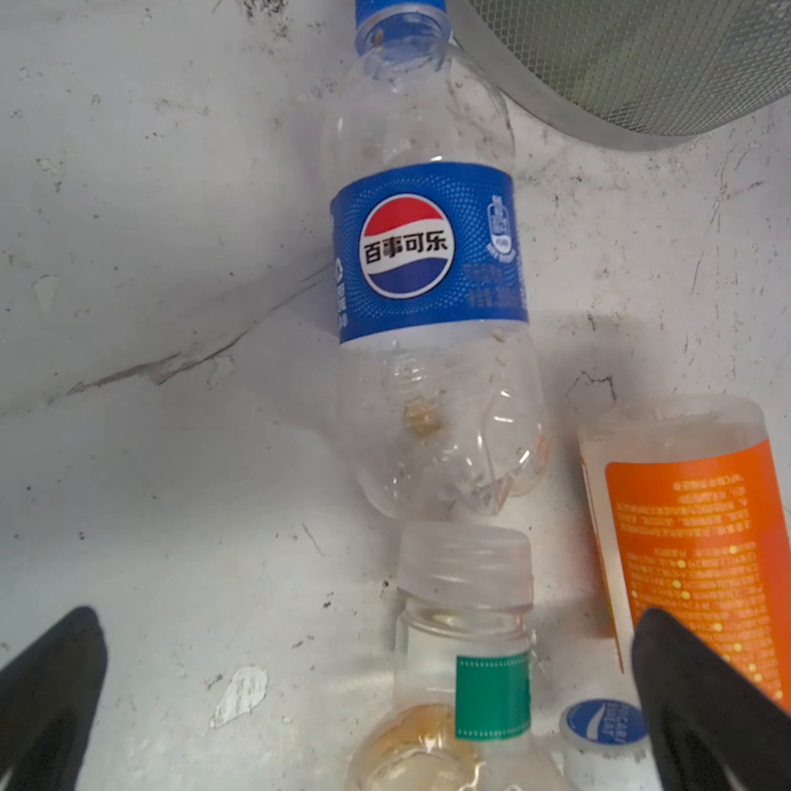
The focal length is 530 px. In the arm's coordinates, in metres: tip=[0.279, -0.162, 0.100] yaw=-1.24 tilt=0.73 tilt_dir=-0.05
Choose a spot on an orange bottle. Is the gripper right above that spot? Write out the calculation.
Orange bottle: at (680, 470)
Where the gripper would land: (285, 561)
Error right in the image ≈ 0.107 m
Error up in the image ≈ 0.027 m
Image right, in the arm's axes = (cos(yaw), sin(yaw)) = (cos(-1.24), sin(-1.24)) = (0.325, -0.946)
Image up, in the arm's axes = (-sin(yaw), cos(yaw)) = (0.946, 0.325)
Move = error right · image right + error up · image up = 0.107 · (0.325, -0.946) + 0.027 · (0.946, 0.325) = (0.060, -0.092) m
Goal = tip + move = (0.279, -0.162) + (0.060, -0.092) = (0.339, -0.254) m
Distance to move = √(0.060² + (-0.092)²) = 0.110 m
Lined up (within 0.02 m)? 0.110 ≥ 0.02, so no
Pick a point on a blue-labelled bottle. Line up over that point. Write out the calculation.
Blue-labelled bottle: at (410, 301)
Where the gripper would land: (285, 561)
Error right in the image ≈ 0.021 m
Error up in the image ≈ 0.069 m
Image right, in the arm's axes = (cos(yaw), sin(yaw)) = (cos(-1.24), sin(-1.24)) = (0.325, -0.946)
Image up, in the arm's axes = (-sin(yaw), cos(yaw)) = (0.946, 0.325)
Move = error right · image right + error up · image up = 0.021 · (0.325, -0.946) + 0.069 · (0.946, 0.325) = (0.072, 0.003) m
Goal = tip + move = (0.279, -0.162) + (0.072, 0.003) = (0.351, -0.159) m
Distance to move = √(0.072² + 0.003²) = 0.072 m
Lined up before moving (within 0.02 m)? 0.072 ≥ 0.02, so no
